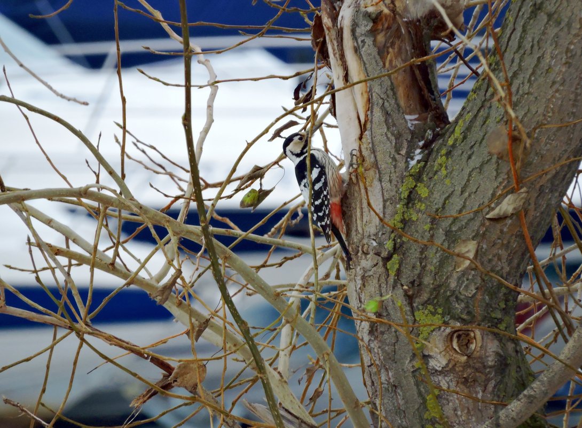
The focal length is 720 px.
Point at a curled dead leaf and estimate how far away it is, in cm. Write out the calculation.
Pixel: (319, 40)
Endpoints: (315, 14), (327, 65)
Apparent span = sqrt((327 - 315)^2 + (65 - 14)^2) = 52 px
True span ≈ 7.8 cm
Depth = focal length * true span / apparent span = 720 * 7.8 / 52 = 108.0 cm
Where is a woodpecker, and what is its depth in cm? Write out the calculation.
Pixel: (320, 187)
Endpoints: (296, 132), (350, 264)
Apparent span = sqrt((350 - 296)^2 + (264 - 132)^2) = 143 px
True span ≈ 23.1 cm
Depth = focal length * true span / apparent span = 720 * 23.1 / 143 = 116.3 cm
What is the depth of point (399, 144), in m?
0.952
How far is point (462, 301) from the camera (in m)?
0.887
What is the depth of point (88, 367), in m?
1.571
